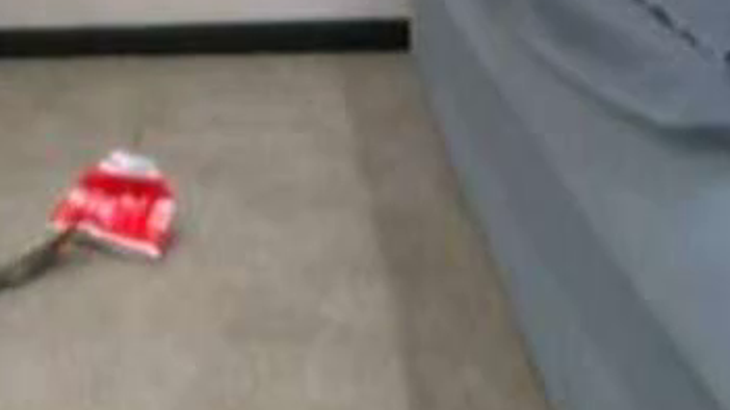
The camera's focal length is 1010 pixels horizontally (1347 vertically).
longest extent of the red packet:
0.14 m
